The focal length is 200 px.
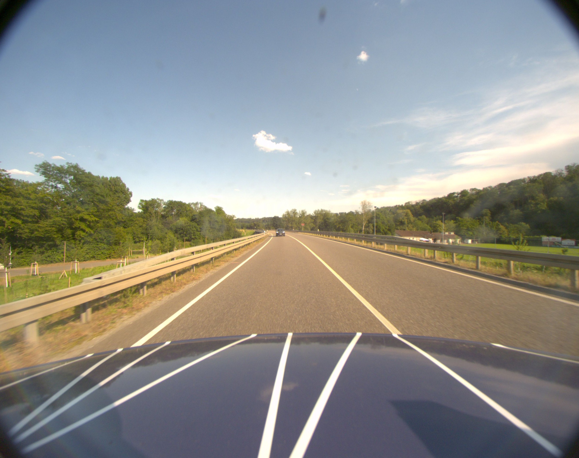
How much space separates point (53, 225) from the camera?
3472cm

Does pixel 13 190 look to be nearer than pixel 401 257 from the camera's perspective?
No

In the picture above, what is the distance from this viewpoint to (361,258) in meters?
10.0

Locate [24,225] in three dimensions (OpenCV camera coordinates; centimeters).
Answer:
(-4124, -91, 3150)

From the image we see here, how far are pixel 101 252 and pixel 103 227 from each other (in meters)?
5.26

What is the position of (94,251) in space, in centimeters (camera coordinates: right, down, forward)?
(-4022, 409, 4171)

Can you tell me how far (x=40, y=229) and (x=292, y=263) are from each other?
46927 mm

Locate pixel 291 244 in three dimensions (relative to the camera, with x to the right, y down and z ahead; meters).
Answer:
(0.07, 1.29, 19.39)

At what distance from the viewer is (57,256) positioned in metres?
37.4

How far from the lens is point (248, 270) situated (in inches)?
326

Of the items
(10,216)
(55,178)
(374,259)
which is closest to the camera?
(374,259)

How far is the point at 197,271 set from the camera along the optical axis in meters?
8.58

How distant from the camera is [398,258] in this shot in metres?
9.78

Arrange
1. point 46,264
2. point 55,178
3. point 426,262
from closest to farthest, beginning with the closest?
point 426,262 < point 46,264 < point 55,178

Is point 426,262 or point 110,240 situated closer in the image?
point 426,262

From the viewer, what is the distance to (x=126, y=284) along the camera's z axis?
4.08m

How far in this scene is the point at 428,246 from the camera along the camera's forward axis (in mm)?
9118

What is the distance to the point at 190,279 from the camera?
695 centimetres

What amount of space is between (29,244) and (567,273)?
2310 inches

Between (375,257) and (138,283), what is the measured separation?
31.6ft

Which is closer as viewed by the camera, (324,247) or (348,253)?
(348,253)

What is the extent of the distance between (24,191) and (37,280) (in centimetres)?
2231

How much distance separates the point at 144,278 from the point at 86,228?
163 feet
